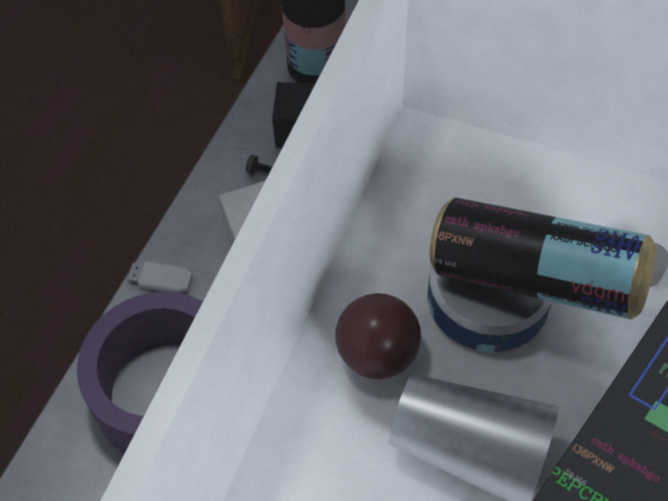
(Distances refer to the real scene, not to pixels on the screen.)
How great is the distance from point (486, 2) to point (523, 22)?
0.03 metres

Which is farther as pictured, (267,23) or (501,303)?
(267,23)

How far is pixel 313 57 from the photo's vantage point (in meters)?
0.81

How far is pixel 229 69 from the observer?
5.434 ft

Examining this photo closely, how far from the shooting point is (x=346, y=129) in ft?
2.20

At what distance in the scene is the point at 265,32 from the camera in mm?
1697

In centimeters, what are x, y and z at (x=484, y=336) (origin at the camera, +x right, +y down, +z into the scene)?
(10.0, 5.6, 68.5)

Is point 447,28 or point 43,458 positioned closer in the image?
point 43,458

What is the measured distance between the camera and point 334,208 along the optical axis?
27.78 inches

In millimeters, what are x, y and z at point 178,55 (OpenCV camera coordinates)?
(-251, -315, 1675)

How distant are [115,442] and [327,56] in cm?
33.9

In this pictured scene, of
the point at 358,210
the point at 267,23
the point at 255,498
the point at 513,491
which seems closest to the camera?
the point at 513,491

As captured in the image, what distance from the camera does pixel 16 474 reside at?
67.3 centimetres

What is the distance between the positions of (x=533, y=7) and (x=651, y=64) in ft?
0.29

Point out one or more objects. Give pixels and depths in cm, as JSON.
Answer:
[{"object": "plug", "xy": [160, 277], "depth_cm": 74.0}, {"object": "cup", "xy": [475, 434], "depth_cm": 61.5}]

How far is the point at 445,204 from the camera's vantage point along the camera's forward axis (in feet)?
2.21

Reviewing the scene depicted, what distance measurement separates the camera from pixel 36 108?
5.324 ft

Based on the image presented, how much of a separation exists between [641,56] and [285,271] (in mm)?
280
